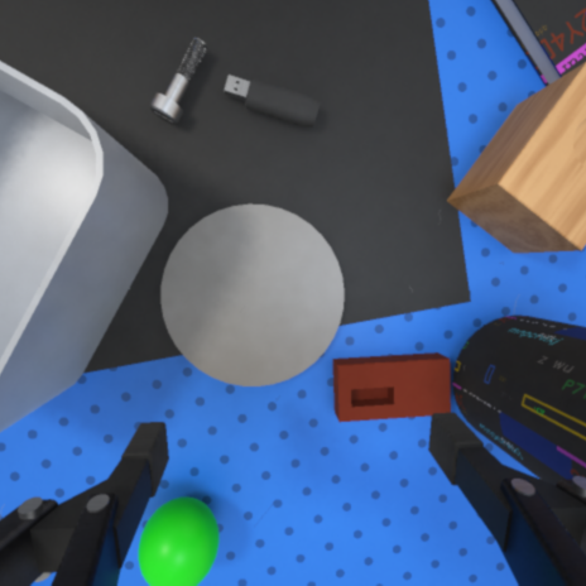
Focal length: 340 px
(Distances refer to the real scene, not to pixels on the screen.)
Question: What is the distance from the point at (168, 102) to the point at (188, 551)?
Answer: 0.215 metres

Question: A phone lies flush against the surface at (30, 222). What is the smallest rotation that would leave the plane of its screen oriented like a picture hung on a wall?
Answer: 90°

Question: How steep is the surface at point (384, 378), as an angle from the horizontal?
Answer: 0°

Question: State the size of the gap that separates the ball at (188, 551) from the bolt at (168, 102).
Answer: 0.196 metres

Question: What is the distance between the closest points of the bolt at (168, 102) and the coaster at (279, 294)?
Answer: 0.049 metres

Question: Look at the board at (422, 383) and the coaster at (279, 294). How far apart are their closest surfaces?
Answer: 0.008 metres

